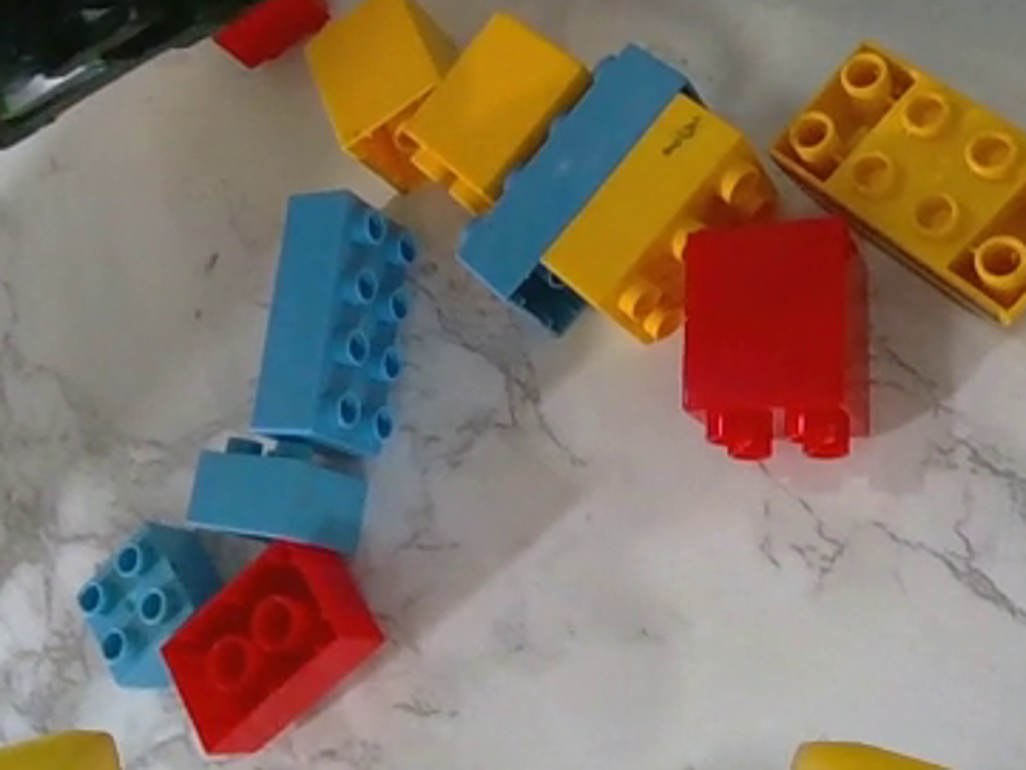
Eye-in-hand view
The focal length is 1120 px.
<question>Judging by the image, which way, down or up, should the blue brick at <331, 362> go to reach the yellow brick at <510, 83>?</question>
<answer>Up</answer>
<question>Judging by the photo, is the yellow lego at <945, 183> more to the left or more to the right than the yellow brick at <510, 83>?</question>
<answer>Right</answer>
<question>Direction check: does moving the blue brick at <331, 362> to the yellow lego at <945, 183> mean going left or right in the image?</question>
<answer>Right</answer>
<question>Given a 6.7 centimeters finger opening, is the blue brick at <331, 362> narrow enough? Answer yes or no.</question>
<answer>Yes</answer>
